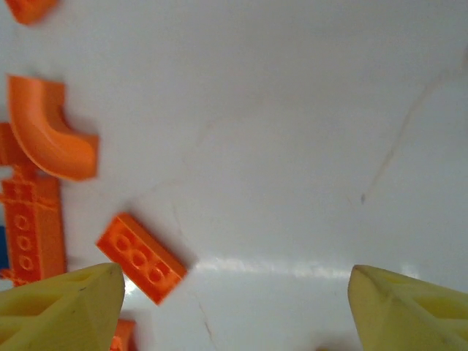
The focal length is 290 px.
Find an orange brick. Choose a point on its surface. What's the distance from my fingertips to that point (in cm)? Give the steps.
Where the fingertips would meet: pixel (236, 278), depth ≈ 9.4 cm
Orange brick: pixel (141, 257), depth ≈ 19.9 cm
Ahead = object depth - fingertip depth = 19.9 - 9.4 = 10.5 cm
Right of the fingertips ≈ -6.5 cm
Down from the fingertips ≈ 2.3 cm
Straight-line distance = √(ahead² + right² + down²) = √(10.5² + (-6.5)² + 2.3²) = 12.6 cm
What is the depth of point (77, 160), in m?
0.20
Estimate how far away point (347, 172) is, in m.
0.16
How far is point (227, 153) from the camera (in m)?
0.18
